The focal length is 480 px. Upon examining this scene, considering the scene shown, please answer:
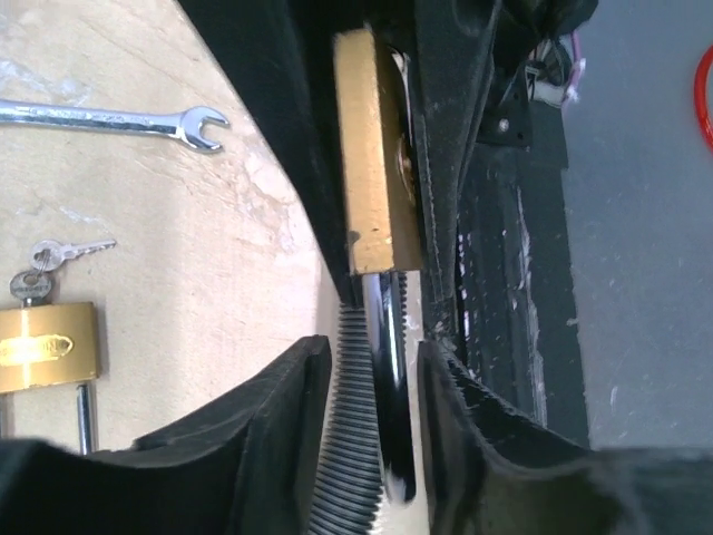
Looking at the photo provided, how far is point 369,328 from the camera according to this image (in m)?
0.105

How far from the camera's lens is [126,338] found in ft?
1.009

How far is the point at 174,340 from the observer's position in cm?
31.5

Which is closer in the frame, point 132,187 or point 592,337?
point 132,187

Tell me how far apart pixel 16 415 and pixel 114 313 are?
72 millimetres

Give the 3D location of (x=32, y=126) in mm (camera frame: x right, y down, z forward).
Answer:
(-203, -89, 318)

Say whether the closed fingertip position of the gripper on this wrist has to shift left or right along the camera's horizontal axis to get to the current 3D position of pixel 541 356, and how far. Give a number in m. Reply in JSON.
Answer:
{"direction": "right", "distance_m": 0.150}

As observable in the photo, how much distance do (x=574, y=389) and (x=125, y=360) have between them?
341mm

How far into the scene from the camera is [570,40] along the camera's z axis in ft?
1.565

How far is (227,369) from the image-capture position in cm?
32.1

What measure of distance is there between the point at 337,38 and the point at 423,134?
0.091 ft

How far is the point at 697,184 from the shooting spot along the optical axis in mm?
500

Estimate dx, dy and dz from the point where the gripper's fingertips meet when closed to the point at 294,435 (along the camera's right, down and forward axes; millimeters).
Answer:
(-19, 12, -40)

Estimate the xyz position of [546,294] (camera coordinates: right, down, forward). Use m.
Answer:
(0.165, 0.024, 0.405)

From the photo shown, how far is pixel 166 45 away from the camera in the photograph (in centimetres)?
35.7

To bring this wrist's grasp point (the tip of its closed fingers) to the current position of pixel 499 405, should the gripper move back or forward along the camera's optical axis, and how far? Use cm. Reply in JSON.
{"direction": "back", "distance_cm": 5.9}

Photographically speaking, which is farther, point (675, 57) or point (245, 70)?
point (675, 57)

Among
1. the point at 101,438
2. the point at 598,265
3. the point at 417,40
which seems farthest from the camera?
the point at 598,265

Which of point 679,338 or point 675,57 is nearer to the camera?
point 679,338

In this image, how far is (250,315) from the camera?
0.334 meters

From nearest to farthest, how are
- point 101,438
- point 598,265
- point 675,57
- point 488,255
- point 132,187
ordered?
point 101,438 → point 132,187 → point 488,255 → point 598,265 → point 675,57

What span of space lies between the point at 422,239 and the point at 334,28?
53mm

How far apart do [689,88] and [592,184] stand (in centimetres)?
22.1

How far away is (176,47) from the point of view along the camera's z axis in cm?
35.8

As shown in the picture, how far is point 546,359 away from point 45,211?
377 millimetres

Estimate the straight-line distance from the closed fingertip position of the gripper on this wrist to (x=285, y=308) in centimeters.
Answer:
20.1

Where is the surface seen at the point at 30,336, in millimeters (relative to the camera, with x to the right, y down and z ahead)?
(-179, 38, 278)
